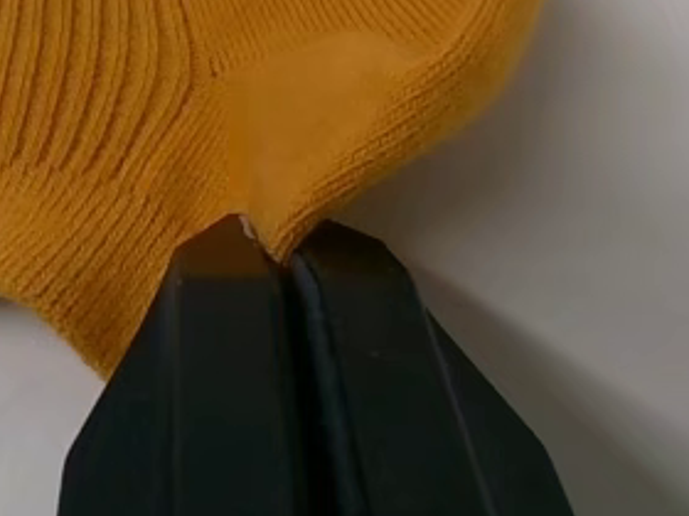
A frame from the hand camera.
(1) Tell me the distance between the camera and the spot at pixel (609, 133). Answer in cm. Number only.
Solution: 10.7
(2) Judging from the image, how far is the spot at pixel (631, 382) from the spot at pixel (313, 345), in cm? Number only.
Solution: 4.1
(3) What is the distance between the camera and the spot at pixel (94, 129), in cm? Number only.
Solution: 10.9
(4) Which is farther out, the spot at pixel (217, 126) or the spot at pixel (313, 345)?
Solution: spot at pixel (217, 126)
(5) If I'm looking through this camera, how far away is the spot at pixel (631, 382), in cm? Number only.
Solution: 10.2
